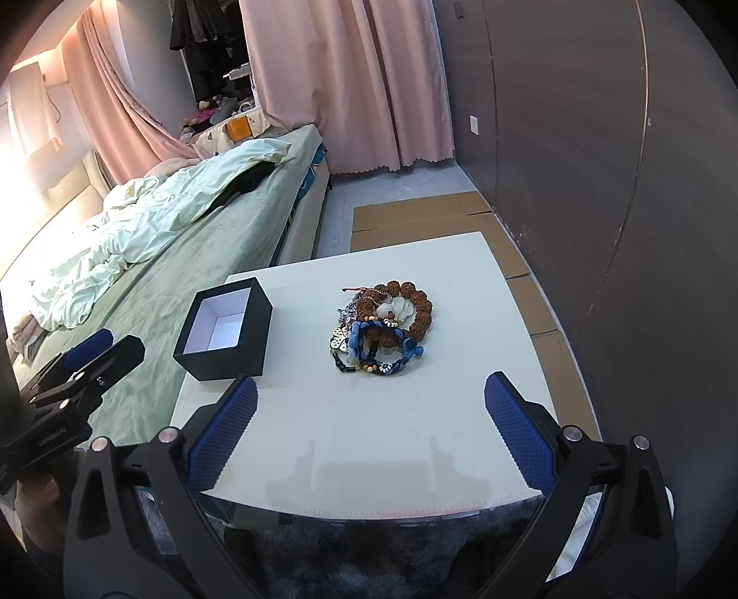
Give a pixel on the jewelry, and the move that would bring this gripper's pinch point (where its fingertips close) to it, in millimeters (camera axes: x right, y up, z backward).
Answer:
[383,327], offset (13, 5, -153)

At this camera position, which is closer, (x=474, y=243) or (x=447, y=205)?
(x=474, y=243)

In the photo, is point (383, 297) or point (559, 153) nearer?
point (383, 297)

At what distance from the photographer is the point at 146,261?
2.202 feet

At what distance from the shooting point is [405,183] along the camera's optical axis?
161.4 centimetres

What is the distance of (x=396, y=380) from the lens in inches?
11.20

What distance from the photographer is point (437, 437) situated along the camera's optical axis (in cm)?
23.2

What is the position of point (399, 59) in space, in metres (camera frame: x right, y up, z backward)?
(0.165, 1.311, -1.159)

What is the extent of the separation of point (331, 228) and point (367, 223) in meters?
0.19

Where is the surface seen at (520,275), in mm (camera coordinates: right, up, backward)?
(548, 74, -932)

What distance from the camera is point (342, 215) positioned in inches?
58.21

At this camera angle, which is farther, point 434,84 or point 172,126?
point 172,126

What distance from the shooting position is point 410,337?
0.988ft

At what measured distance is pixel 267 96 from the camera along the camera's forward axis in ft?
3.91

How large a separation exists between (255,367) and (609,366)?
2.464 ft

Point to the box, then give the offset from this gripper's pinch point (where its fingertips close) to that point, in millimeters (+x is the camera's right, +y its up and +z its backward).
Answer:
[226, 332], offset (-213, -18, -250)

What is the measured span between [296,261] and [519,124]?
0.90 metres

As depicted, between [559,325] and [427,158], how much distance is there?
1326 mm

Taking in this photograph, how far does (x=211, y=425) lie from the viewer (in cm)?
7.0
